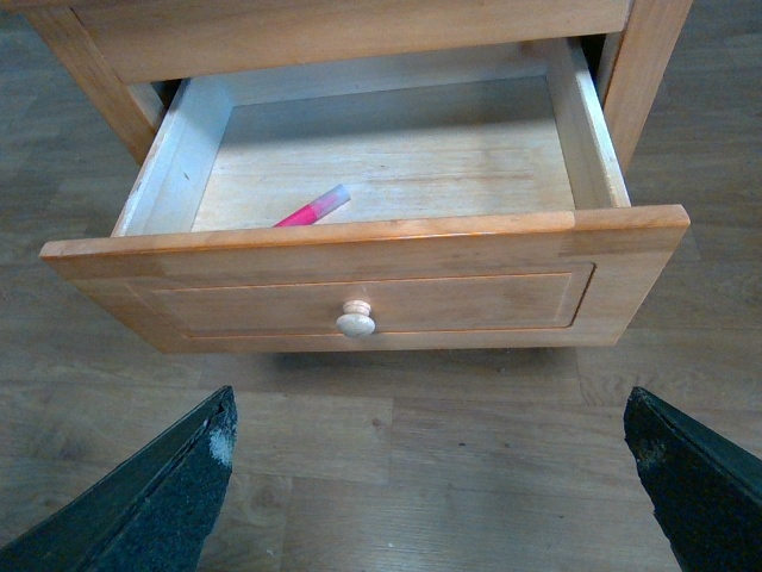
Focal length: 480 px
Query: Does the end effector need a leftward or rightward shift to align with the open drawer at (476,299)?
Result: For the open drawer at (476,299), it's right.
Query: What's the remaining forward stroke to the pink marker at (312,209)?
Result: Something like 30.7 cm.
Query: How far in front of the end effector tip, along its axis, is the open drawer at (476,299)?
Result: Looks like 17.9 cm.
